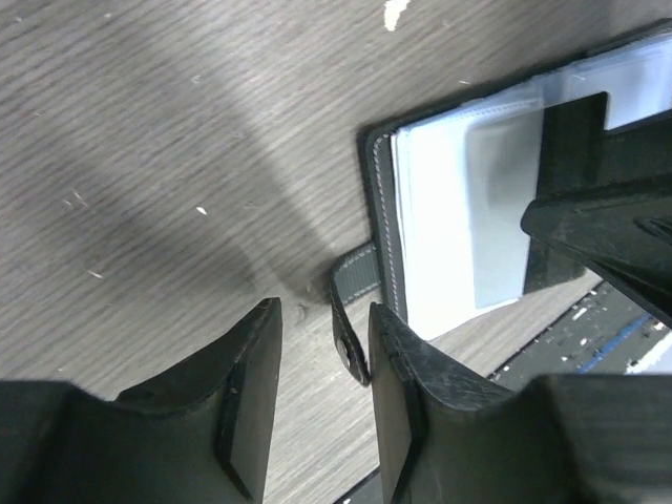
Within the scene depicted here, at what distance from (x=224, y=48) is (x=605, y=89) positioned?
0.490 feet

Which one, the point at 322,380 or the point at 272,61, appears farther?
the point at 322,380

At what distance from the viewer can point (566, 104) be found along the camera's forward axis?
173 mm

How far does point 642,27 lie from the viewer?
0.191 m

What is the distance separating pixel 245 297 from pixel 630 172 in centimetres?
15.2

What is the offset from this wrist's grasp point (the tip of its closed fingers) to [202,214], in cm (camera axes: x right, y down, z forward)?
(-3.5, -3.0, -1.4)

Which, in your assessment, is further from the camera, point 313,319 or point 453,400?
point 313,319

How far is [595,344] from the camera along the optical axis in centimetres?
29.3

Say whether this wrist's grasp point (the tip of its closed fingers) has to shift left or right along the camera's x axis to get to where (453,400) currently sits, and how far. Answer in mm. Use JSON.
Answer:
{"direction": "right", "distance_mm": 22}

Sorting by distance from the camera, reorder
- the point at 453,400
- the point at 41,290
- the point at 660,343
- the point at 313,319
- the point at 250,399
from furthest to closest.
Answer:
the point at 660,343, the point at 313,319, the point at 41,290, the point at 250,399, the point at 453,400

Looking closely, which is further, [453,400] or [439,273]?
[439,273]

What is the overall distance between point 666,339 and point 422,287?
0.265 meters

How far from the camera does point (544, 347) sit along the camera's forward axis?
0.265 meters

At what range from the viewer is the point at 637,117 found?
0.640 ft

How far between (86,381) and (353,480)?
0.149 metres

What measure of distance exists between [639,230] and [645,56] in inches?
3.63

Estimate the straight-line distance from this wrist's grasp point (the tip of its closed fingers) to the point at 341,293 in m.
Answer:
0.024

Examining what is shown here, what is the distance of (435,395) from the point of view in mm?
71

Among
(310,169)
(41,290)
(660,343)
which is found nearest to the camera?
(41,290)

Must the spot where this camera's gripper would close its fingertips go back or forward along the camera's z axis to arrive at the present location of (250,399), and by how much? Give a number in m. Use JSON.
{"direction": "back", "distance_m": 0.056}

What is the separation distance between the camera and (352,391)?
20.2 cm

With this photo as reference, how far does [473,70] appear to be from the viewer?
160mm

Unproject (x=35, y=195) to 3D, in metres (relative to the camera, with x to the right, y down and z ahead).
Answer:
(-0.076, -0.014, 0.113)

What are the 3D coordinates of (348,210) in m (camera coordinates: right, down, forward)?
(0.004, -0.015, 0.160)

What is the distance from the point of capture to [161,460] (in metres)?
0.052

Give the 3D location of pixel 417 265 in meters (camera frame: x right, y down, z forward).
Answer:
(0.032, 0.005, 0.177)

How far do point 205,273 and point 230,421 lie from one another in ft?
0.246
